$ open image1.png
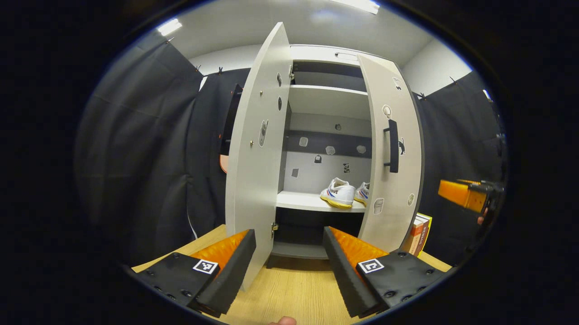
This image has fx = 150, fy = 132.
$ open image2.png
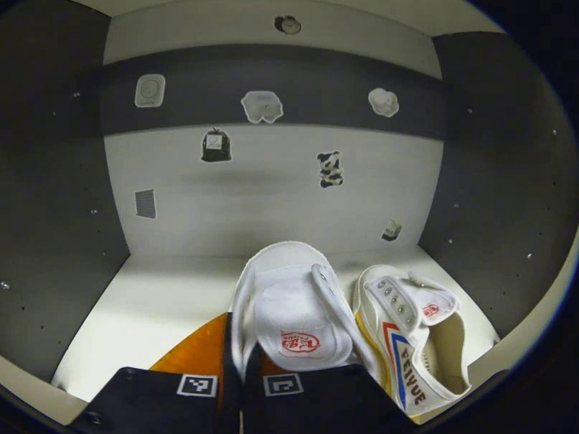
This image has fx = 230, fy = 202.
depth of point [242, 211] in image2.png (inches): 12.0
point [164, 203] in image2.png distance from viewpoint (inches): 10.9
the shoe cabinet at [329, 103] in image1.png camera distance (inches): 22.7
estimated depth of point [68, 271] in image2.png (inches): 5.9
